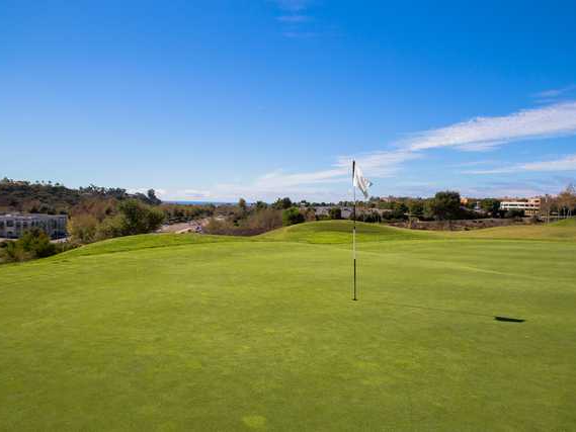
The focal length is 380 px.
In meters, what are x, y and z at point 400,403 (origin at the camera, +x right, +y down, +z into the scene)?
(1.10, 1.83, 3.71)

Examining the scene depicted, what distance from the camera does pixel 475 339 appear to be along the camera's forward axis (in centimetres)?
570

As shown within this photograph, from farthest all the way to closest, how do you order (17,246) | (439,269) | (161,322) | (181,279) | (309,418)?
(17,246), (439,269), (181,279), (161,322), (309,418)

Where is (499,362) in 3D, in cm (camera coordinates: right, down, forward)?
(270, 188, 480)

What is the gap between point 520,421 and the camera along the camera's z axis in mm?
3403

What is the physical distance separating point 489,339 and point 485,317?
140cm

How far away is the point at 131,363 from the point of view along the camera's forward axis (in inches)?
186

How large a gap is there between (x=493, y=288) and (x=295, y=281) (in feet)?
16.7

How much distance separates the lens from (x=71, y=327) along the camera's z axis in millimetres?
6244

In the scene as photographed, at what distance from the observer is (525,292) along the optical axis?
9.10 meters

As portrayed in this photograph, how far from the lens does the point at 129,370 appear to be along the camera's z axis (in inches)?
178

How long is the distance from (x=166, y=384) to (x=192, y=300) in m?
3.96

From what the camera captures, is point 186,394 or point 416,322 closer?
point 186,394

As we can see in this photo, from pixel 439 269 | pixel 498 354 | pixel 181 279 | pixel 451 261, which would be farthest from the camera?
pixel 451 261

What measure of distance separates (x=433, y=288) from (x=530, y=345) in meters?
4.03

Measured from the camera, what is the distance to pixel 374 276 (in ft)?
36.4

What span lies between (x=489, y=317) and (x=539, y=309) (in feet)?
4.81

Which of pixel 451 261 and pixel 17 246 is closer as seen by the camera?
pixel 451 261

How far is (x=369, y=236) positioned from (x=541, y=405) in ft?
95.6

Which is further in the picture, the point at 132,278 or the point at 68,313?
the point at 132,278

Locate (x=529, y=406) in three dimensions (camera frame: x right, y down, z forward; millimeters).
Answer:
(2373, 1869, 3679)

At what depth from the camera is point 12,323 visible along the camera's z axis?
6.47 m

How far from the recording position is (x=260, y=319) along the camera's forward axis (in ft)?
21.8
